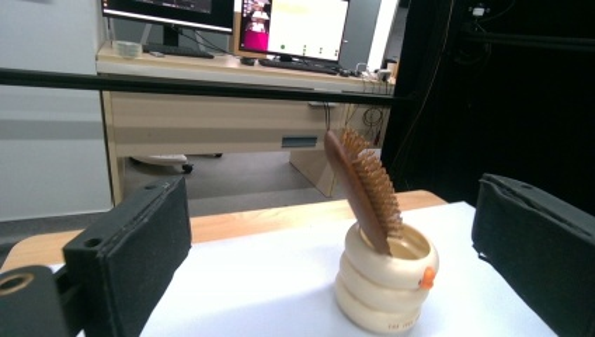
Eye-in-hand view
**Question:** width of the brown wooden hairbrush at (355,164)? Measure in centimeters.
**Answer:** 4.4 cm

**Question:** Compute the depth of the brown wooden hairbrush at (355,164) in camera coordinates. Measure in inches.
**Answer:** 10.3 in

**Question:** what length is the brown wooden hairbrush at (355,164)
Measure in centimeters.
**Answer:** 10.5 cm

